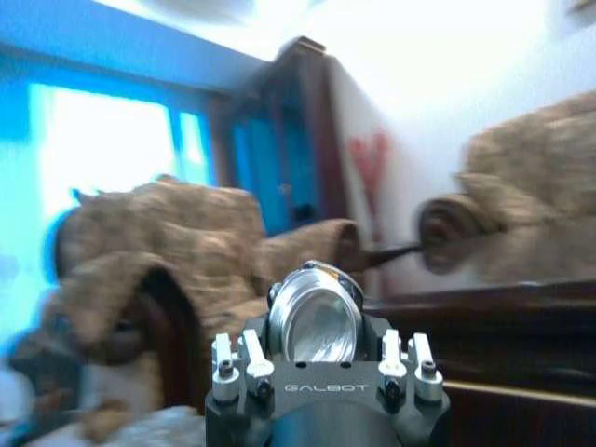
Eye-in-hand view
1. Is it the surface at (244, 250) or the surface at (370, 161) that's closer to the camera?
the surface at (244, 250)
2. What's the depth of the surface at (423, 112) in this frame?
approx. 8.0 ft
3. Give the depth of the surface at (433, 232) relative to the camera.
approx. 5.1 ft
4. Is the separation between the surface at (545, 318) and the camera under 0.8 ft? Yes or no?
no
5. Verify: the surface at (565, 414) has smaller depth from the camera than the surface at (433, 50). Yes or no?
yes
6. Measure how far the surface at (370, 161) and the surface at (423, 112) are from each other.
approx. 1.8 ft
